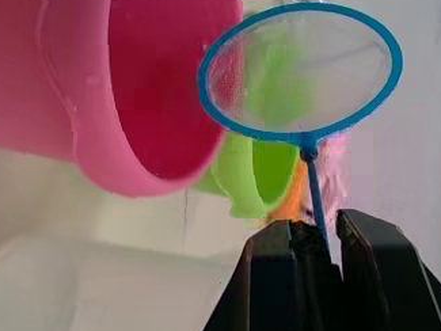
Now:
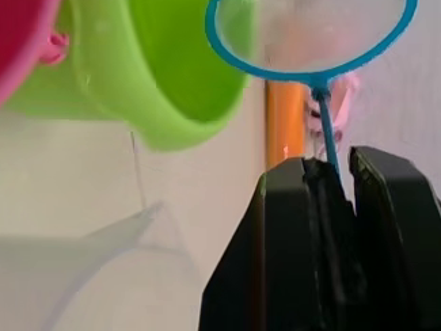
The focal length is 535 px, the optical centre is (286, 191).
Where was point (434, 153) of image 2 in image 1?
hidden
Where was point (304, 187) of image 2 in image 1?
on the gripper
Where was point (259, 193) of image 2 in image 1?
on the gripper
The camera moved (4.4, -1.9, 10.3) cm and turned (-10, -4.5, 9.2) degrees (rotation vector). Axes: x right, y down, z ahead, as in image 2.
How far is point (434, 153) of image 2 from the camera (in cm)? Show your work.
Same point in image 1: hidden, so can't triangulate
Depth by eye ~ 65.9 cm
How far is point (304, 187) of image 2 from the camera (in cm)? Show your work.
Same point in image 1: it moves with the camera, so can't triangulate
Depth by eye ~ 7.6 cm
